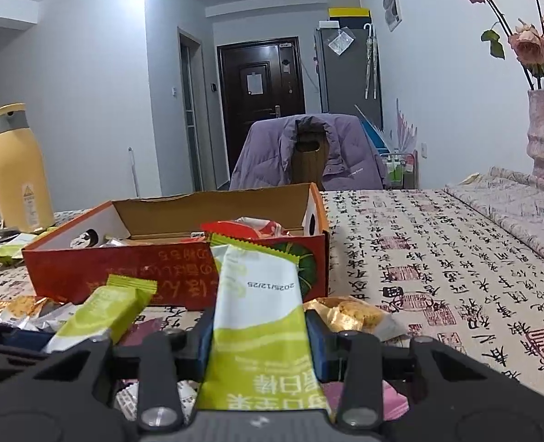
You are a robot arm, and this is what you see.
In this photo, of point [456, 146] and point [155, 383], the one closer to the camera is point [155, 383].
In this photo, of point [234, 363] and point [451, 180], the one closer to the camera is point [234, 363].
In this photo, of point [225, 43] and point [359, 43], the one closer to the camera is point [359, 43].
The depth of point [229, 10] is 4.10 m.
Point [155, 383] and point [456, 146] sit about 1.58 m from each other.
